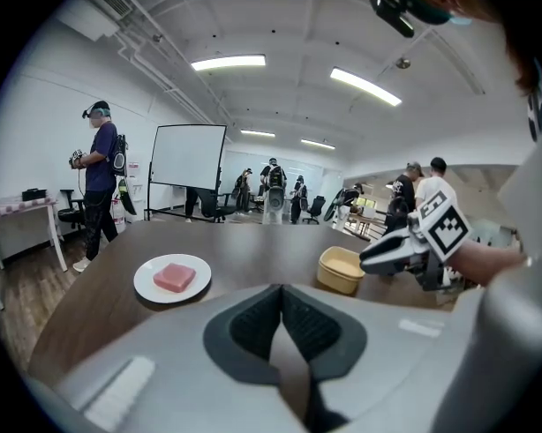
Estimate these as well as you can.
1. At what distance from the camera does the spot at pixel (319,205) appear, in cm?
around 470.8cm
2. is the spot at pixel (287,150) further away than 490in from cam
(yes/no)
no
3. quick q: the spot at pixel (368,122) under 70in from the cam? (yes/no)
no
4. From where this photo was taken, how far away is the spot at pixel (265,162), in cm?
around 500.4cm
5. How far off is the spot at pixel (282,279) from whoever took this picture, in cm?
around 29.7cm
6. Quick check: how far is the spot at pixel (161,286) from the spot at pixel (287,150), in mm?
around 5614mm
